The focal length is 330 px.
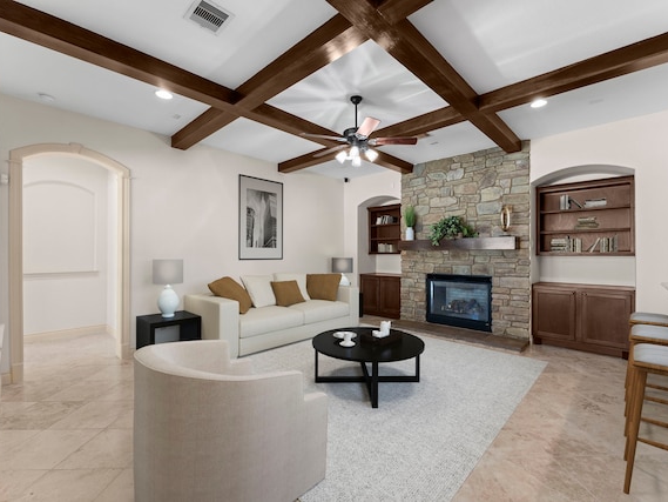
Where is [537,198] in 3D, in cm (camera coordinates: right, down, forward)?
(302, -78, 479)

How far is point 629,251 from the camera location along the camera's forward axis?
4124 mm

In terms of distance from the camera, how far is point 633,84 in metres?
2.98

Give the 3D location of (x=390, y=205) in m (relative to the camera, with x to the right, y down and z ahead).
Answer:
(1.19, -0.96, 6.87)

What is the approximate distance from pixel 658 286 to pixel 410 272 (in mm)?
3235

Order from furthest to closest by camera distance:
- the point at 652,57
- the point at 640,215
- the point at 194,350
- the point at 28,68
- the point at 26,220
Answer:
the point at 26,220 → the point at 640,215 → the point at 28,68 → the point at 652,57 → the point at 194,350

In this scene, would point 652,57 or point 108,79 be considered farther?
point 108,79

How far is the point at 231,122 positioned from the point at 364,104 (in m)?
1.62

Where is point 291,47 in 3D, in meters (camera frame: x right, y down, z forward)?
(-0.32, -1.54, 2.51)

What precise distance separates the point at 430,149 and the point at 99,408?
4.98 m

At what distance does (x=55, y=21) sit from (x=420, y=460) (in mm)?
3712

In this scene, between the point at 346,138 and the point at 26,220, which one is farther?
the point at 26,220

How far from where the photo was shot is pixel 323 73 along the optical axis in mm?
2873

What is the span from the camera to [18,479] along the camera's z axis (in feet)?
6.33

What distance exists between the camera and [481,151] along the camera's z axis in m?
4.98

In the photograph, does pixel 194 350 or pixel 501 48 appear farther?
pixel 501 48

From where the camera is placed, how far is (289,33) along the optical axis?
2.37 m

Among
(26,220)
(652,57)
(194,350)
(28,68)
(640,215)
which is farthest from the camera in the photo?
(26,220)

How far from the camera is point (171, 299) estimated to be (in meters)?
4.00

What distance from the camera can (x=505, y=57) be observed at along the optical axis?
2611 millimetres

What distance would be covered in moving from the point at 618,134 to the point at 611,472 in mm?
3784

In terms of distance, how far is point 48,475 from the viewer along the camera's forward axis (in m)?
1.96

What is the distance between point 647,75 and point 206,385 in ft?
13.7
